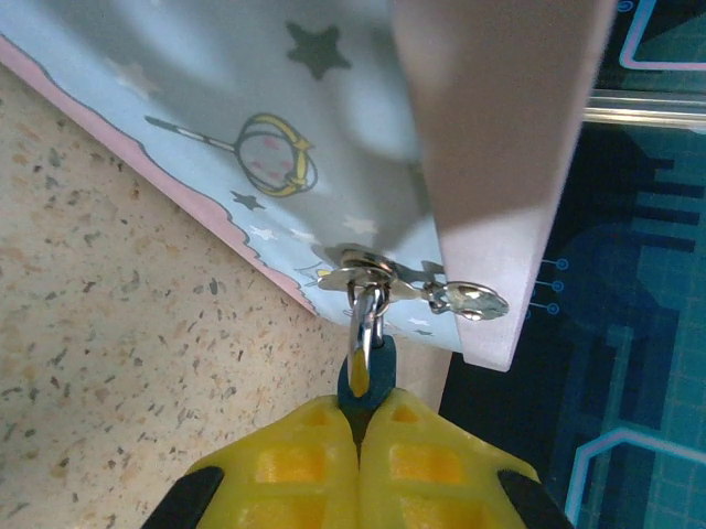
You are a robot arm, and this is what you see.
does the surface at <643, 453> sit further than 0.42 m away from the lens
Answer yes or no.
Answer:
yes
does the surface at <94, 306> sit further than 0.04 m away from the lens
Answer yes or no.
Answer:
yes
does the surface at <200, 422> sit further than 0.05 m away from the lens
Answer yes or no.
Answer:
yes
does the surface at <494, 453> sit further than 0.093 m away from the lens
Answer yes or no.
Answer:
no
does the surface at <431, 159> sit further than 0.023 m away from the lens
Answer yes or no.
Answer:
yes
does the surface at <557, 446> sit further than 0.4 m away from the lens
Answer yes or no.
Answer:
yes
